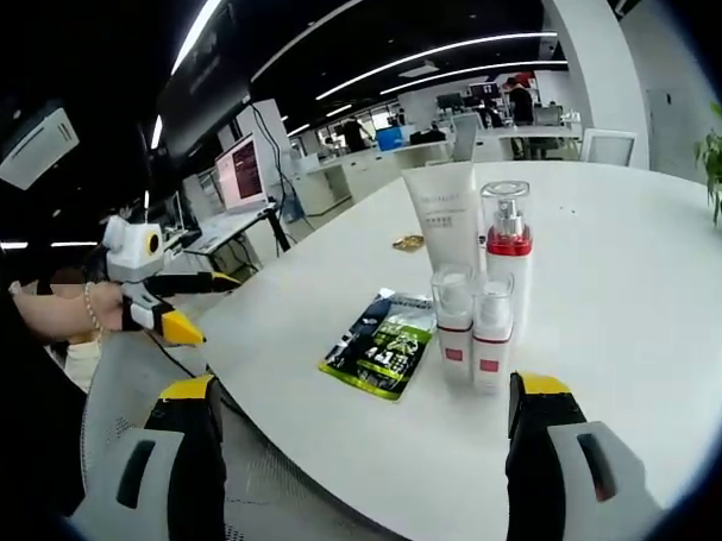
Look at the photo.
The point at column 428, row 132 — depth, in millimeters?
Estimated at 2338 mm.
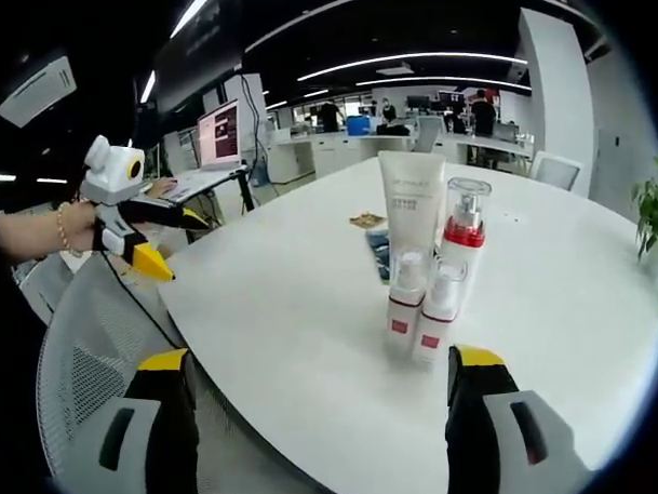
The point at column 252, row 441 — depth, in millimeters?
Estimated at 153 mm.
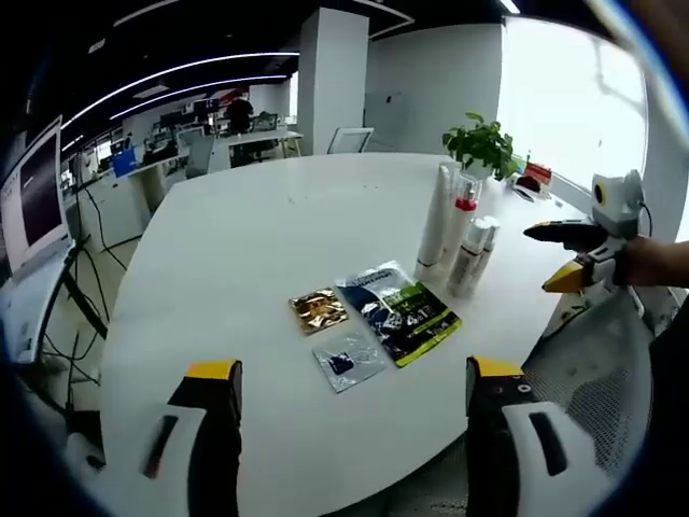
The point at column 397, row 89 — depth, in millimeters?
Estimated at 2637 mm.
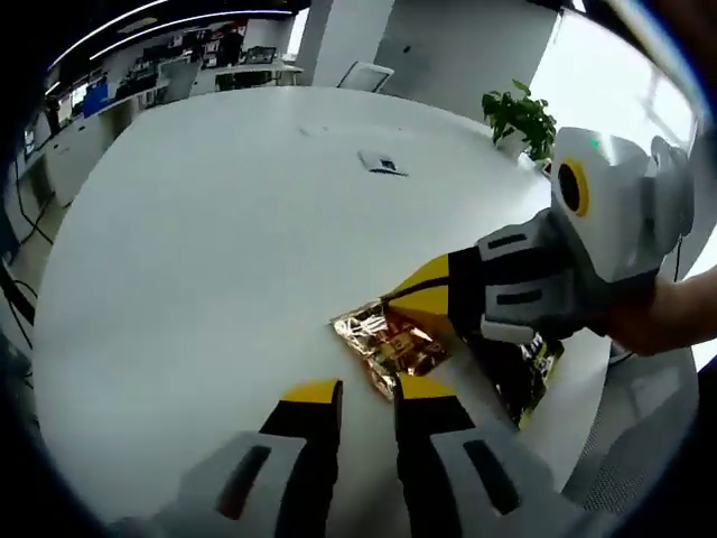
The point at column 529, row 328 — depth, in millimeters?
Estimated at 96 mm.
